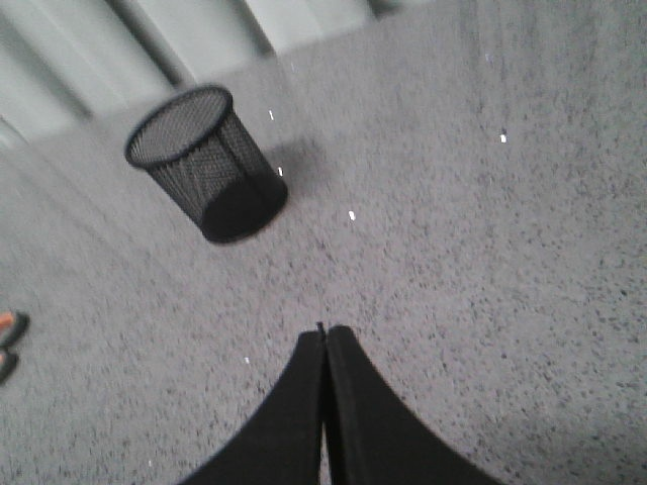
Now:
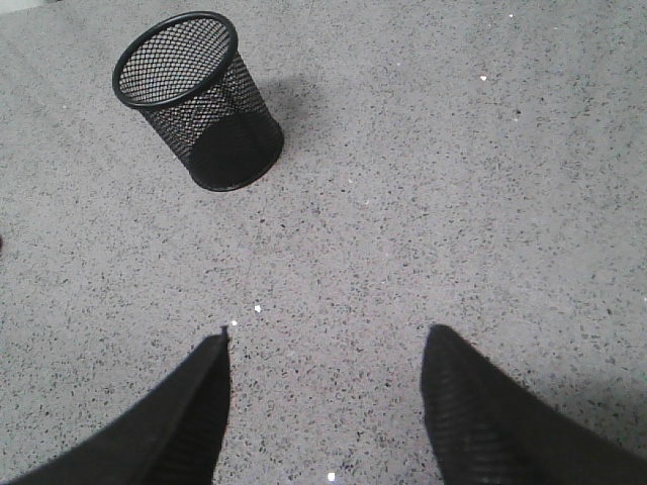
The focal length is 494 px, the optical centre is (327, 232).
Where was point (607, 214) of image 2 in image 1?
[605, 203]
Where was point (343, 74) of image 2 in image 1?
[338, 128]
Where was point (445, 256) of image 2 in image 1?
[449, 266]
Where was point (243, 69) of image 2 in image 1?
[238, 124]
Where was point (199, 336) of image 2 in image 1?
[213, 378]
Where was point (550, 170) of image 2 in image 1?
[542, 174]
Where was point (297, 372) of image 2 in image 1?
hidden
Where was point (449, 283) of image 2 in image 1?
[456, 290]
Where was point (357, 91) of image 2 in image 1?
[352, 140]
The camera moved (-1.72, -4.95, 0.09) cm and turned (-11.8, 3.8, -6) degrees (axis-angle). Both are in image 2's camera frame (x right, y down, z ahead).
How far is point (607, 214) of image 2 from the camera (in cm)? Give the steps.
Match in image 1: (605, 203)
Lens distortion: small
Corrected for the turn = (605, 203) rotated by (11.8, -3.8, 6) degrees = (577, 129)
Shift in y = 129 − 214 = -85 px
Pixels from centre = 129 − 232 = -103 px
Depth = (focal length × move down − pixels from centre × move ahead) / shift = (494 × (-4.95) − (-103) × 0.09) / (-85) = (-2445.3 − (-9.27)) / (-85) = -2436.03 / (-85) = 28.7 cm
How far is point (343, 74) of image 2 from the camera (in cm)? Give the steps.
Match in image 1: (338, 128)
Lens distortion: small
Corrected for the turn = (338, 128) rotated by (11.8, -3.8, 6) degrees = (322, 16)
Shift in y = 16 − 74 = -58 px
Pixels from centre = 16 − 232 = -216 px
Depth = (focal length × move down − pixels from centre × move ahead) / shift = (494 × (-4.95) − (-216) × 0.09) / (-58) = (-2445.3 − (-19.44)) / (-58) = -2425.86 / (-58) = 41.8 cm
